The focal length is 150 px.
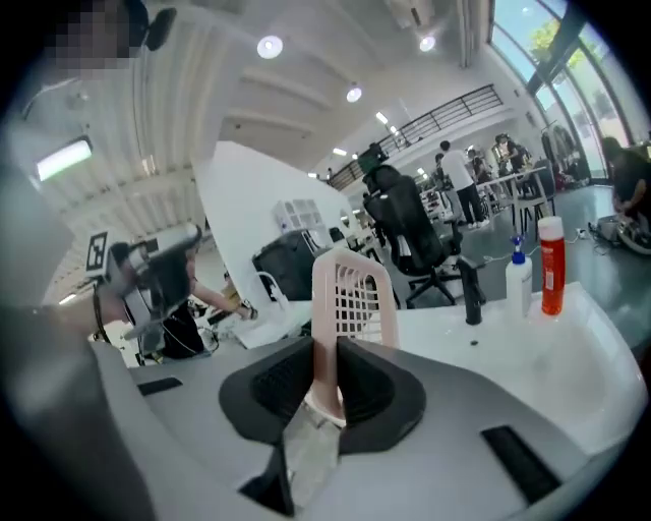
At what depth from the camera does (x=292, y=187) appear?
3.11 metres

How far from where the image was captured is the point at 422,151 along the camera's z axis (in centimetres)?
383.5

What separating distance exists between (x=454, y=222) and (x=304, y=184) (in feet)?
10.75

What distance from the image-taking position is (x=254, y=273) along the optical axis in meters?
1.60

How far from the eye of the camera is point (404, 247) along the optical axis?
3.452 ft

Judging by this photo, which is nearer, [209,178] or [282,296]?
[282,296]

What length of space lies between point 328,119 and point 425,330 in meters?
7.52

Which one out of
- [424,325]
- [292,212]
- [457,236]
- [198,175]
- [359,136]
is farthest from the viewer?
[359,136]

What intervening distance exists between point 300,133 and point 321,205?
4249 millimetres

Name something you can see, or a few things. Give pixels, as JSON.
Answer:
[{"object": "slotted grid", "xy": [351, 296]}]

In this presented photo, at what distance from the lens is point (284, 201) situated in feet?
8.63

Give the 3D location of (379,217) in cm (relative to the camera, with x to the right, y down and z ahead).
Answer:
(40.3, -33.3, 111.4)

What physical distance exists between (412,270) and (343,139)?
682.5 cm

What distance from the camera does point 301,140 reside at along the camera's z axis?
221.56 inches

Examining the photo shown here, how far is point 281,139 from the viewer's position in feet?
16.78

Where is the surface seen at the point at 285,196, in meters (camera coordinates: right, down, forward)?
(-0.837, -1.283, 2.888)

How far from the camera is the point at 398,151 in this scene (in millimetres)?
4618

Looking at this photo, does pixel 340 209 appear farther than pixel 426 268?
Yes
